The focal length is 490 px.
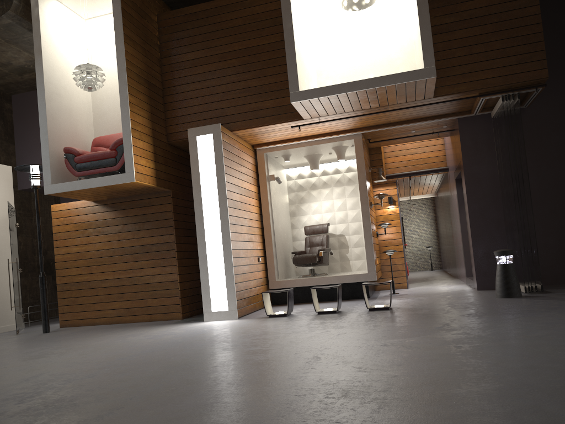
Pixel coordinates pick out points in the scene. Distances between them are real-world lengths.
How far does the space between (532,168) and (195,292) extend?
20.5 ft

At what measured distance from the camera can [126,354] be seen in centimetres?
519

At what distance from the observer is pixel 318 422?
8.11 ft

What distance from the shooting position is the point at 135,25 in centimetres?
782

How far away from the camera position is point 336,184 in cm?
1067

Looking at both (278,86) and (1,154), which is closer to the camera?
(278,86)

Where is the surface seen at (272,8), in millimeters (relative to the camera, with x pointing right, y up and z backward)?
(-159, 3752, -8050)

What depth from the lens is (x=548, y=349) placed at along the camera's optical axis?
3596 mm

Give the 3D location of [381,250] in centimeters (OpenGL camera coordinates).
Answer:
(212, -30, -1045)

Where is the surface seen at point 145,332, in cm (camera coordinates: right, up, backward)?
(-196, -137, -698)

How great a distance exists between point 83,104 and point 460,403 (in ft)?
27.0

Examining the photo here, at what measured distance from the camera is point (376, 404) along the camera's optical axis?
8.79ft

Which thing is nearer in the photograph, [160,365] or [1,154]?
[160,365]

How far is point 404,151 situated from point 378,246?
2764 millimetres

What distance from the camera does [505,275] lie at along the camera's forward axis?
23.0 ft

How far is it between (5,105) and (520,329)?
36.0 feet

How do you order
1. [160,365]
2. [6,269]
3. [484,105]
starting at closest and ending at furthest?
[160,365] → [484,105] → [6,269]

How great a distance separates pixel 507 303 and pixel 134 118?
5951mm

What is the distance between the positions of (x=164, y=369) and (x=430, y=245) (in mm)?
14936

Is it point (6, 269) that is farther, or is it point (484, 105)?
point (6, 269)

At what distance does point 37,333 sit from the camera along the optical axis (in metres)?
8.29

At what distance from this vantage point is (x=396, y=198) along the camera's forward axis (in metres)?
10.4

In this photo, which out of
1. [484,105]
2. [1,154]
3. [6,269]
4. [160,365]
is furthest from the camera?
[1,154]
